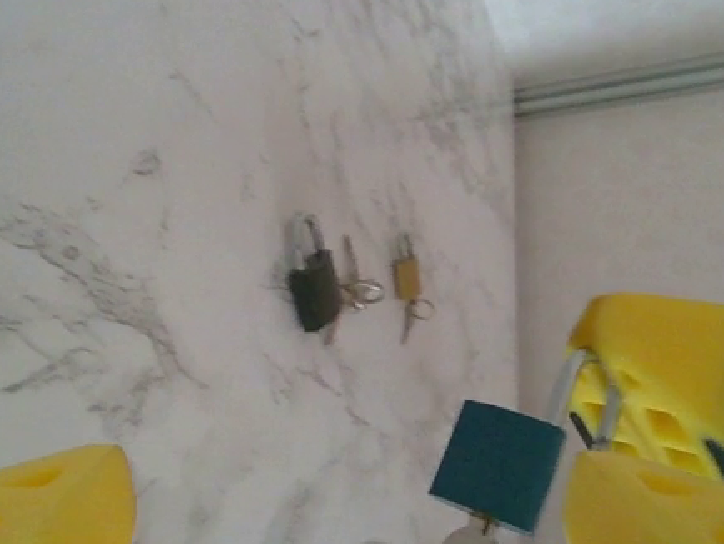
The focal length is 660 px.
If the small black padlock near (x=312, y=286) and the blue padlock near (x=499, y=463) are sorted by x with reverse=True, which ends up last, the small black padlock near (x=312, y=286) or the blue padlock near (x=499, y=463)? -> the small black padlock
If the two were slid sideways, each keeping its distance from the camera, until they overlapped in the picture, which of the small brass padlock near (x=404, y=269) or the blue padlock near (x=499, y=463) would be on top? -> the blue padlock
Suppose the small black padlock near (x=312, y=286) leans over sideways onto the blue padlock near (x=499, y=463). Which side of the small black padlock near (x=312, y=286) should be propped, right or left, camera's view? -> right
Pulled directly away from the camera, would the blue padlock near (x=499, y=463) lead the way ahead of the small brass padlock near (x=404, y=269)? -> no
